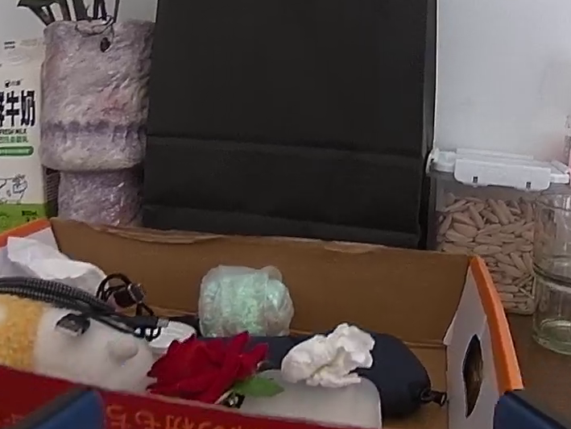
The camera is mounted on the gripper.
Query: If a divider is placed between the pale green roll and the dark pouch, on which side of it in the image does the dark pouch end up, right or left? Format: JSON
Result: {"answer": "right"}
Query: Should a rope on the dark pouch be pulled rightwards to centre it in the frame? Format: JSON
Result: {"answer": "no"}
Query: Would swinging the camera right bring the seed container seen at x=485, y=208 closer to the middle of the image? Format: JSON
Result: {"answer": "yes"}
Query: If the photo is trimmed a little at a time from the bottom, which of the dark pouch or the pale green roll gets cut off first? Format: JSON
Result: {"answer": "the dark pouch"}
